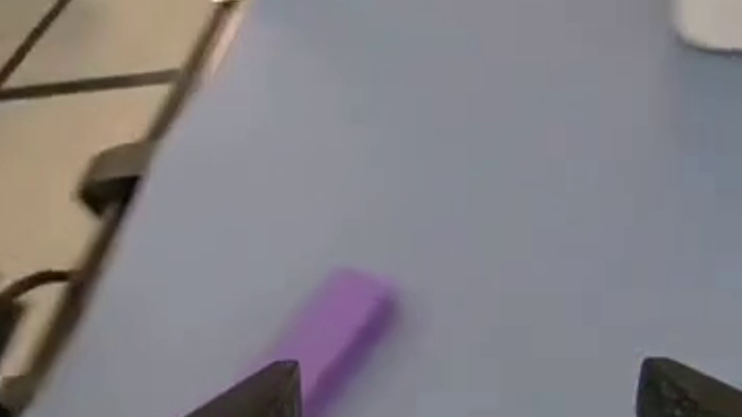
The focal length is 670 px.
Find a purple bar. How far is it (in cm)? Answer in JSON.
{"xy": [338, 326], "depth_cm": 22.7}
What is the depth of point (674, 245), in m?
0.235
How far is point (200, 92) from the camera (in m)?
0.360
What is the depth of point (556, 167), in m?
0.271
